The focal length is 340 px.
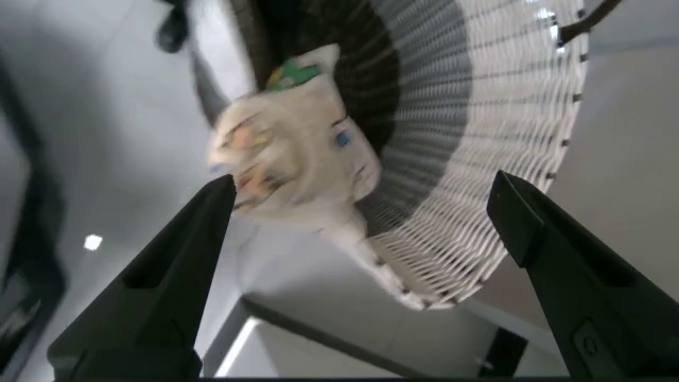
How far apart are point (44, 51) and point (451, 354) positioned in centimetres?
113.7

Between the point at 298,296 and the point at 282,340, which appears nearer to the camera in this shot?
the point at 282,340

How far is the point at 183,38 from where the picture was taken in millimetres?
576

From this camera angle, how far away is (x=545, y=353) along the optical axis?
776mm

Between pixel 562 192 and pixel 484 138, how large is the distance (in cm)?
61.8

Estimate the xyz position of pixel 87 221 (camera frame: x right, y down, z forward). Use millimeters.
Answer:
(-419, 51, 567)

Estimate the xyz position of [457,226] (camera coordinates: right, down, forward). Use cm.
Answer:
(13.8, 4.1, 39.5)

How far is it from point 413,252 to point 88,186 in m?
0.53

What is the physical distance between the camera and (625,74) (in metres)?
0.90

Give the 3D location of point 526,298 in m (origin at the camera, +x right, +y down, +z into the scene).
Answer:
(0.471, 0.269, 0.846)

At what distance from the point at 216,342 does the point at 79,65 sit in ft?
1.76

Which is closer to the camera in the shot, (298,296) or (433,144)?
(433,144)

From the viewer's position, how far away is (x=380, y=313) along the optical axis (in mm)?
869

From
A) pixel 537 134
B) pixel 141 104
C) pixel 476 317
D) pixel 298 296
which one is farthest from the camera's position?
pixel 476 317

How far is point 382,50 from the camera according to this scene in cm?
58.8

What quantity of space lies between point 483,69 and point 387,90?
19.4 centimetres

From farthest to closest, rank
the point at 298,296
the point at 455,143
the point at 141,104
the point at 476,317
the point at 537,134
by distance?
the point at 476,317 > the point at 298,296 > the point at 141,104 > the point at 455,143 > the point at 537,134

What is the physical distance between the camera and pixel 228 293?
0.69m

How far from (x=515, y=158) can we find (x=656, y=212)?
60.4cm

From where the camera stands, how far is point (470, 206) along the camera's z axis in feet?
1.31

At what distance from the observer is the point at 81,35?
527 mm

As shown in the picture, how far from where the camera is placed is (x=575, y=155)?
2.965 feet
